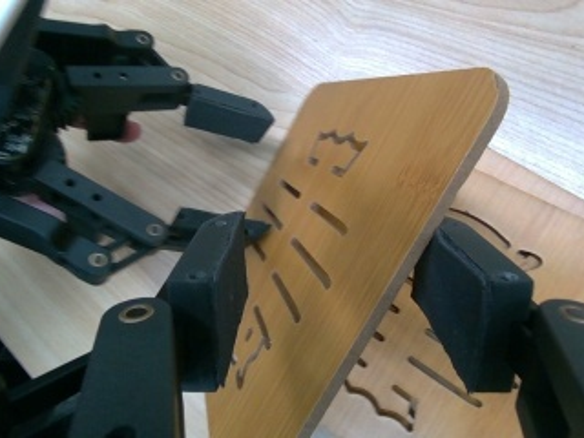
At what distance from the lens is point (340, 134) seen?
0.125 metres

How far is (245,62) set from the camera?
23.4cm

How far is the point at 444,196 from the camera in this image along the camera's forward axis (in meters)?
0.072

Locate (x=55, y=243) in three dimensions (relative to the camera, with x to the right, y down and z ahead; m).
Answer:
(-0.078, 0.008, 0.131)

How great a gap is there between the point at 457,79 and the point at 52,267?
0.299 metres

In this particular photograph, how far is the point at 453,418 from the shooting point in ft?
0.549

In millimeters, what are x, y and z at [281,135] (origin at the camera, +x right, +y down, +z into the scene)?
(-5, -46, 220)

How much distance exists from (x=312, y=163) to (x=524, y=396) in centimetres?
9.8

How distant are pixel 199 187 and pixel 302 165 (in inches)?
4.05

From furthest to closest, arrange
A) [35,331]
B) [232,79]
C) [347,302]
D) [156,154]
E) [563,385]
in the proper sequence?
[35,331]
[156,154]
[232,79]
[347,302]
[563,385]

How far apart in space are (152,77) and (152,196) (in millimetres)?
102

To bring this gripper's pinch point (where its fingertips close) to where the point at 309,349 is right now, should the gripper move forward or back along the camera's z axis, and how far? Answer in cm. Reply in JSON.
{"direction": "back", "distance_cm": 2.3}

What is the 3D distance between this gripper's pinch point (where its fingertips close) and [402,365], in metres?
0.097

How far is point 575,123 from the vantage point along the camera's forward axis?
16.5 cm

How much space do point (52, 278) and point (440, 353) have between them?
26.4 centimetres

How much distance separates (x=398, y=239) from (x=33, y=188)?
130mm

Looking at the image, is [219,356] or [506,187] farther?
[506,187]

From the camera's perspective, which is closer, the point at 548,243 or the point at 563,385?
the point at 563,385

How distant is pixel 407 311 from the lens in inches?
7.03

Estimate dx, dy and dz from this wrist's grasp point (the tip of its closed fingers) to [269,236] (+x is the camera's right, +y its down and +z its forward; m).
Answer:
(-0.020, 0.000, 0.046)

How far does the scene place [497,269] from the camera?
0.218 feet

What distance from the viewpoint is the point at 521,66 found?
0.175 meters

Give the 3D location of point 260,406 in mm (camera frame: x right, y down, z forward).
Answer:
(-8, 46, 97)

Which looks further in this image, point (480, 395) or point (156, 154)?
point (156, 154)

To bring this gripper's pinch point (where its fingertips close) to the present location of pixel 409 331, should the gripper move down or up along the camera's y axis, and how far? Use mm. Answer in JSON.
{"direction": "down", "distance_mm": 44}

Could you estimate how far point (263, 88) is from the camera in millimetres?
228

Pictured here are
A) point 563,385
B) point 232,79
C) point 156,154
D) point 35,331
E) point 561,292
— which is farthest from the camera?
point 35,331
